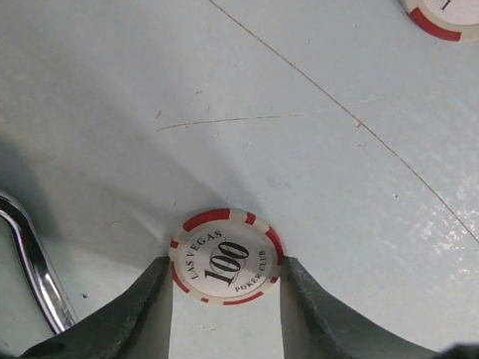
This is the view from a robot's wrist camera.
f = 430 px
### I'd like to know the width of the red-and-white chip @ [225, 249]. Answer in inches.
1.5 inches

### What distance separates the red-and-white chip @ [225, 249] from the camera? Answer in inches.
5.7 inches

